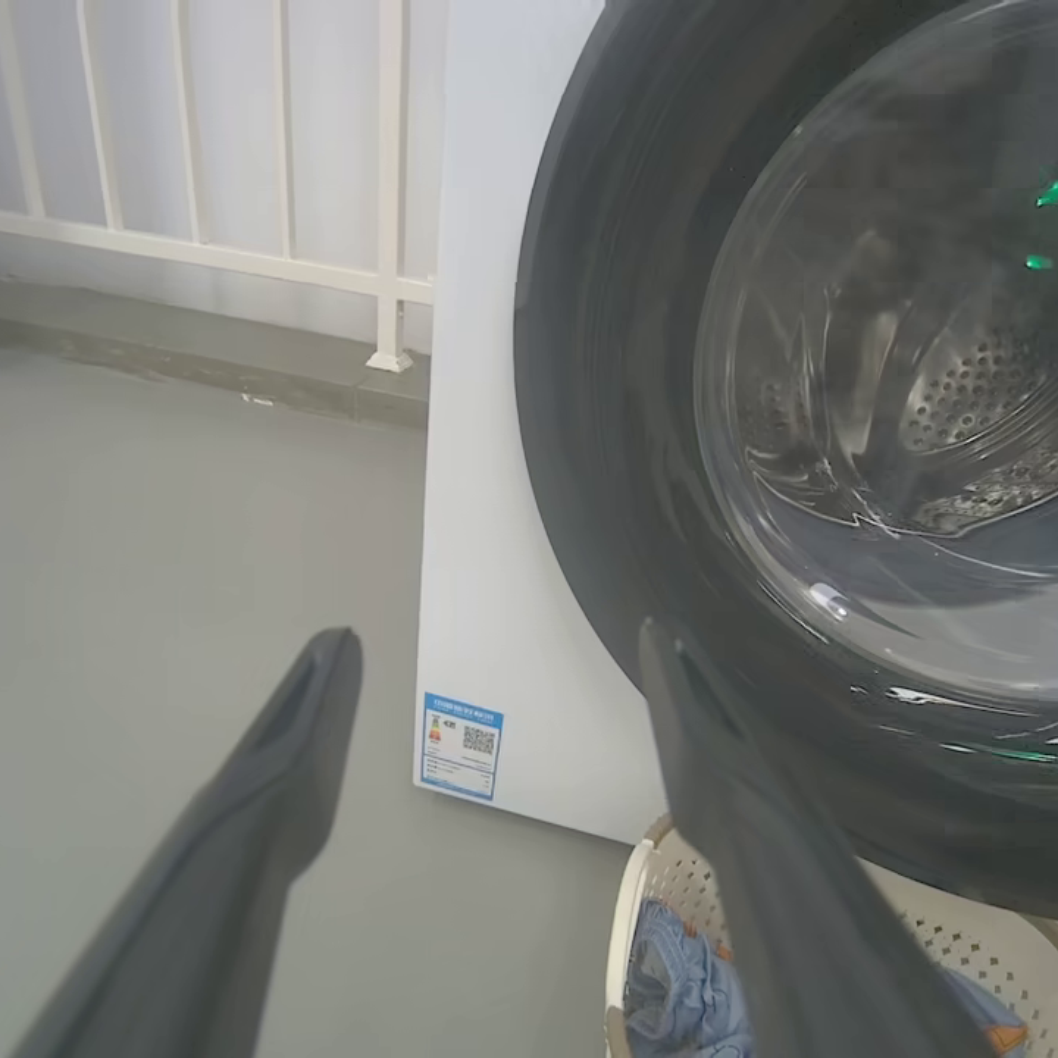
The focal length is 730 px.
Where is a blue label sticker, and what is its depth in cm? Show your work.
Pixel: (463, 745)
Endpoints: (417, 742), (500, 754)
Apparent size = √((500 - 417)² + (754 - 742)²) = 84 px
Actual size ≈ 7.1 cm
Distance from the camera = focal length · actual size / apparent size = 730 · 7.1 / 84 = 61.7 cm
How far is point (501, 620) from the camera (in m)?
0.525
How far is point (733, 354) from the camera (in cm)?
42.4
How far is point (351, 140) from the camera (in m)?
1.242
